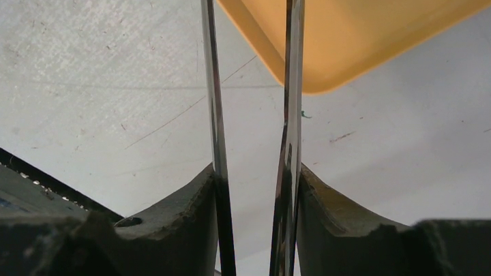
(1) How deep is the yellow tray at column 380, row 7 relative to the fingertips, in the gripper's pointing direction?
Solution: Still 10.6 centimeters.
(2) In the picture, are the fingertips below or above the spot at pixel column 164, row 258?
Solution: The fingertips appear above the spot at pixel column 164, row 258 in the picture.
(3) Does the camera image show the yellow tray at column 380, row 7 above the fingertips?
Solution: Yes.
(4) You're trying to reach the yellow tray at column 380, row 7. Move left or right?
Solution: The yellow tray at column 380, row 7? right.
